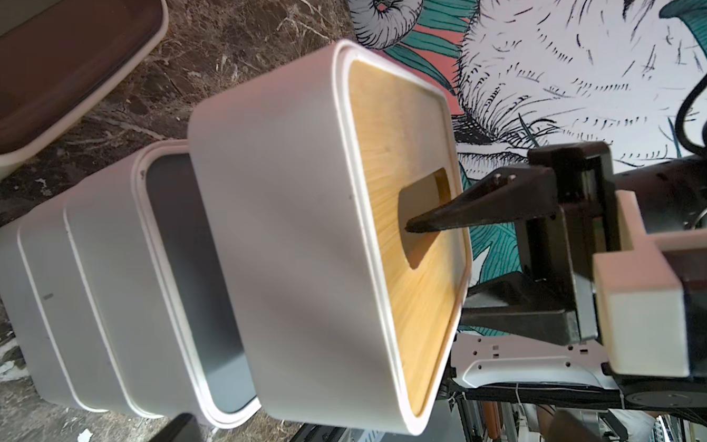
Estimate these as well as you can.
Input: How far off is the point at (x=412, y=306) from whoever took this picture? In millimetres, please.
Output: Roughly 142 mm from the viewpoint.
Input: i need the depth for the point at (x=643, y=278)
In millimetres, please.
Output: About 103 mm.
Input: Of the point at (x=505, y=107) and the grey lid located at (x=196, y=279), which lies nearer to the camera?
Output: Pretty sure it's the grey lid located at (x=196, y=279).
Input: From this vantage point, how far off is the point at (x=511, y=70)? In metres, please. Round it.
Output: Approximately 0.68 m.
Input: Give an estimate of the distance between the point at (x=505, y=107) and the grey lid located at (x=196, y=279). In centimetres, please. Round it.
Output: 70 cm or so.
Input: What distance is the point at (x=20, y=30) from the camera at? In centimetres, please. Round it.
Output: Roughly 22 cm from the viewpoint.
